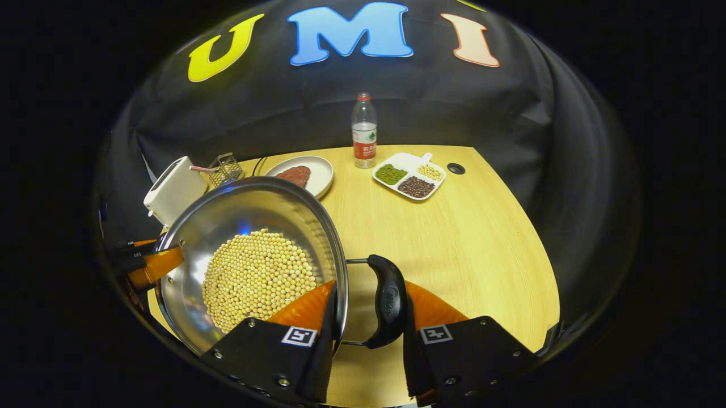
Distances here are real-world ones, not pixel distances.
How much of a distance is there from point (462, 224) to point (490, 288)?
0.511ft

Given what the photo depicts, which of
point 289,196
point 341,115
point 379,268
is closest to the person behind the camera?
point 379,268

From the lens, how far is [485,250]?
0.278 m

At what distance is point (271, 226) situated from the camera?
21.2cm

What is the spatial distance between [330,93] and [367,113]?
17.1 centimetres

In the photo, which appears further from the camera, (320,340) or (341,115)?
(341,115)

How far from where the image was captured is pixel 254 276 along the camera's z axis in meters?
0.173

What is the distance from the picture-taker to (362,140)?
413mm

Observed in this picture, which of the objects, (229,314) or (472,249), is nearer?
(229,314)

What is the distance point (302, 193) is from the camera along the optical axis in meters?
0.168

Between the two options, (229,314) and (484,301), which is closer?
(229,314)

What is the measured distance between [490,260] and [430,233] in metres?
0.135

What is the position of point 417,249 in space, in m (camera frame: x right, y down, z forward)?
(0.095, 0.083, 0.304)

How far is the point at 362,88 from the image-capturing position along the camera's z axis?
41.0cm

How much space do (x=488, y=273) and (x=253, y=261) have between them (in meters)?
0.363

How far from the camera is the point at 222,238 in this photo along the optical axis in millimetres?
203

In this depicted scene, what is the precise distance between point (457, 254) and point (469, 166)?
13.07 inches

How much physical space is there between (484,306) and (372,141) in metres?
0.459

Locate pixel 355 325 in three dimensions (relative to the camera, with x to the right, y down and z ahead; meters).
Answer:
(-0.011, 0.190, 0.210)

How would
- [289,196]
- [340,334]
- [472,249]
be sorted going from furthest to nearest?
[472,249]
[289,196]
[340,334]

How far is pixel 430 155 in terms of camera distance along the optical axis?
1.539ft

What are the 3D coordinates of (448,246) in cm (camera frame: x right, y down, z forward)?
(15.2, 7.9, 29.8)

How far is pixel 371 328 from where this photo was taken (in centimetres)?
20.5
